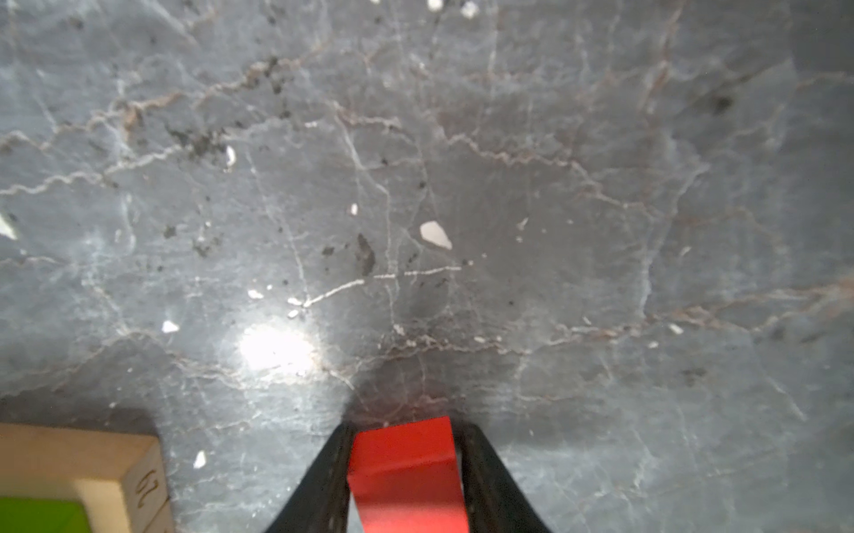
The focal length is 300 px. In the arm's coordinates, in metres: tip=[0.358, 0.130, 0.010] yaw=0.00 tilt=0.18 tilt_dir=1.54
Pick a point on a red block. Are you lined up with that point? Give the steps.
Red block: pixel (406, 475)
Spot straight below the gripper: (404, 437)
Offset right in the picture ≈ 0.000 m
Offset up in the picture ≈ 0.000 m
Picture right, in the arm's axes = (cos(yaw), sin(yaw)) = (cos(0.00), sin(0.00)) = (1.000, 0.000)
Picture up, in the arm's axes = (-sin(yaw), cos(yaw)) = (0.000, 1.000)
Move = offset right × picture right + offset up × picture up = 0.000 × (1.000, 0.000) + 0.000 × (0.000, 1.000) = (0.000, 0.000) m
Target = tip + move = (0.358, 0.130) + (0.000, 0.000) = (0.358, 0.130) m
Length of the move = √(0.000² + 0.000²) = 0.000 m
Lined up (within 0.02 m)? 0.000 < 0.02, so yes
